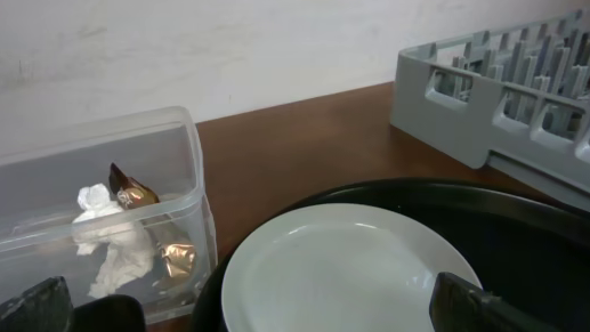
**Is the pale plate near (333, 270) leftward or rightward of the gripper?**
right

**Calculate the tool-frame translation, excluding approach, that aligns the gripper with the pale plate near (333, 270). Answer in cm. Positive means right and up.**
6.7, -14.6

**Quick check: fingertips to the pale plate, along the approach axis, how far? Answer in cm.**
17.0

